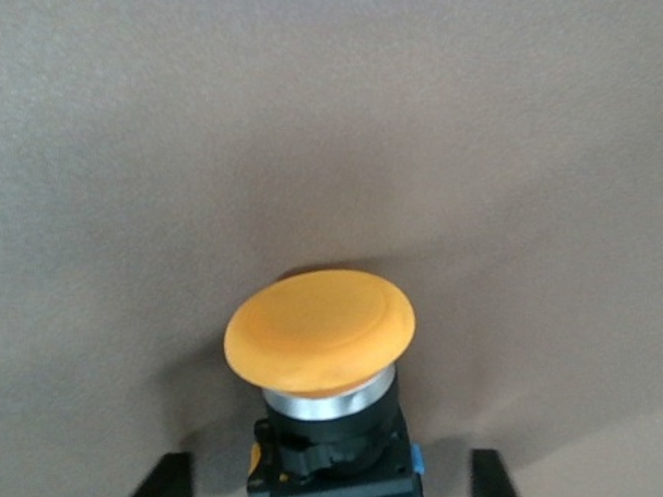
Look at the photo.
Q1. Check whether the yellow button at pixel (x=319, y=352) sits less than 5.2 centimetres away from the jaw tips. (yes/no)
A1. no

